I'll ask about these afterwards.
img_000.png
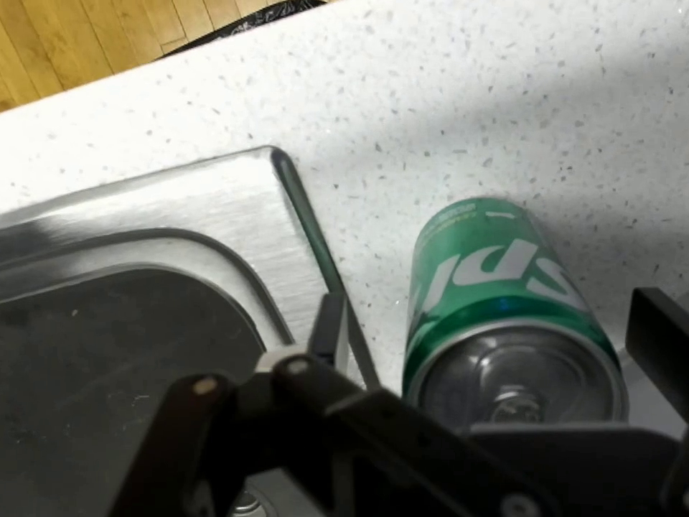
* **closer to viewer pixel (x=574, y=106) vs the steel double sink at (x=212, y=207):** pixel (x=574, y=106)
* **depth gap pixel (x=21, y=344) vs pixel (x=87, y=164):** 8.3 in
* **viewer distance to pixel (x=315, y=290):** 9.3 in
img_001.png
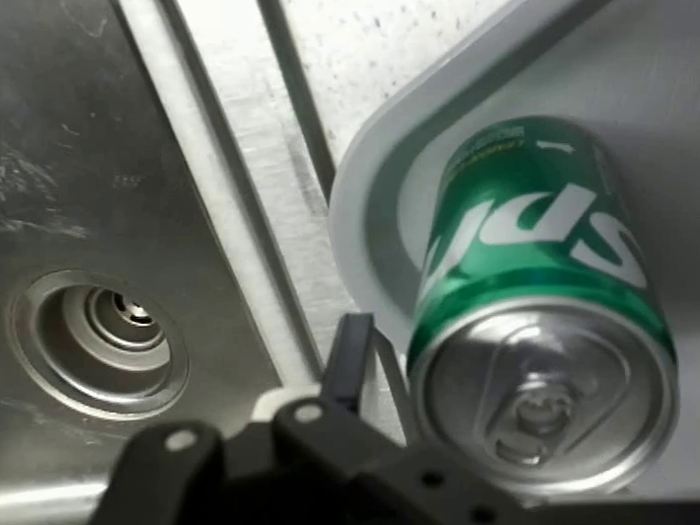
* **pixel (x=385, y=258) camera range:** 9.5 in
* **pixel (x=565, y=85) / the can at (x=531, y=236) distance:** 3.3 in
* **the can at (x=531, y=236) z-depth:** 5.8 in
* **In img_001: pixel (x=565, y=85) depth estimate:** 8.3 in
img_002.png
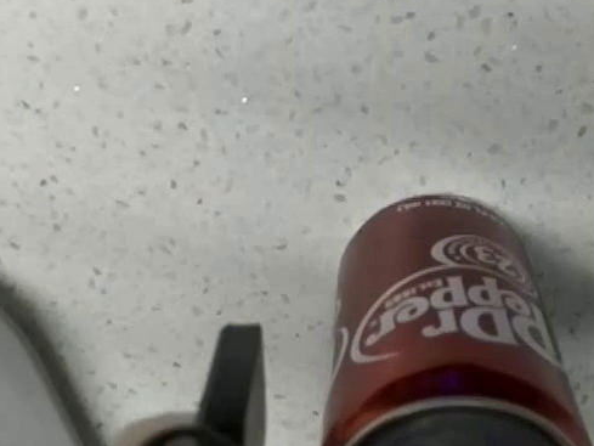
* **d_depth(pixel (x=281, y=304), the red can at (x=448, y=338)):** 3.8 in
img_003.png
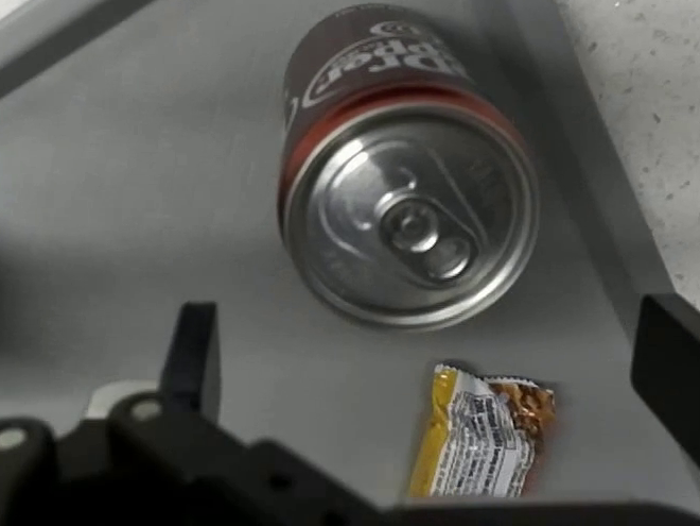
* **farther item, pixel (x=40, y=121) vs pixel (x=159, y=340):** pixel (x=159, y=340)
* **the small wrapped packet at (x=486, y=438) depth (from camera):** 11.8 in
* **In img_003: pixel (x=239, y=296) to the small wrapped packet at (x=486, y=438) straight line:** 4.2 in
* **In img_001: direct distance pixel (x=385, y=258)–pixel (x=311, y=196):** 1.3 in
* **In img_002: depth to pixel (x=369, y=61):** 9.6 in
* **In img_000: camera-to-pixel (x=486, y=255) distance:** 6.0 in
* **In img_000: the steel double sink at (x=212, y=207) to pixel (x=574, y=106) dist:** 6.0 in
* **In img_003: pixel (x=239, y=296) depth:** 11.5 in
